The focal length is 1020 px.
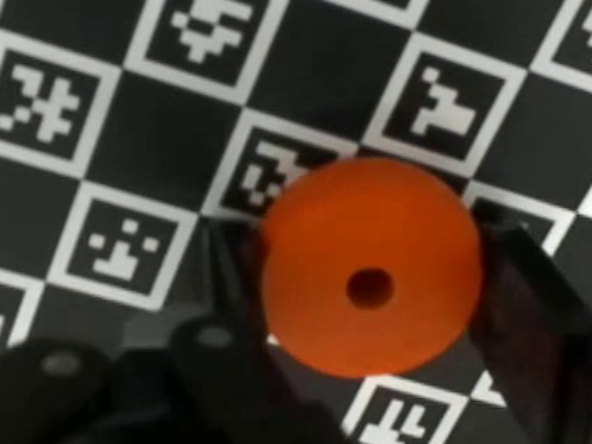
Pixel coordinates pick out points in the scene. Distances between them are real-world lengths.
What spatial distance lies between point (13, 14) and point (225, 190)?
0.044m

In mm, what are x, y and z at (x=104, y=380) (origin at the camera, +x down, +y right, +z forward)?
(18, -22, 117)

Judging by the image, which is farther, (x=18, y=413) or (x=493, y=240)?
(x=493, y=240)

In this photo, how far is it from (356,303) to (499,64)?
0.043 metres

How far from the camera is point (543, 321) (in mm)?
143

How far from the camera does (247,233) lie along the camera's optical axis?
16.2 cm

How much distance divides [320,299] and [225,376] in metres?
0.045

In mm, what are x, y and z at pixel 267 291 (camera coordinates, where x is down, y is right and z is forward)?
(11, -5, 160)

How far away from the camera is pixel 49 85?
15.2 cm

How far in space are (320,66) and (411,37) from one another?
0.014m

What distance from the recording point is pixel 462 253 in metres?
0.163

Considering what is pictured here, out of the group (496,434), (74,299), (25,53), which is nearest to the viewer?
(25,53)

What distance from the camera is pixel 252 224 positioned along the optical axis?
168mm

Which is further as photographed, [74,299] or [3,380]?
[74,299]

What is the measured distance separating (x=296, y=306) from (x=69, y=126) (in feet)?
0.148

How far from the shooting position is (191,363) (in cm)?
12.1

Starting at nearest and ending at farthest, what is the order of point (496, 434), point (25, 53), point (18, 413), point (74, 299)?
point (18, 413)
point (25, 53)
point (74, 299)
point (496, 434)

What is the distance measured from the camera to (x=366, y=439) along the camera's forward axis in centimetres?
19.5

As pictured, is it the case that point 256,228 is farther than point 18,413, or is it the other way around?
point 256,228

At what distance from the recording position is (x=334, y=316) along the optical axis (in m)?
0.163

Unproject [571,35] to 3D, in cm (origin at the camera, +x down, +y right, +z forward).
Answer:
(-2.9, 4.2, 16.2)

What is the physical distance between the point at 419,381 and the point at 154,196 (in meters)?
0.061

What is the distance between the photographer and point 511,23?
0.159 metres
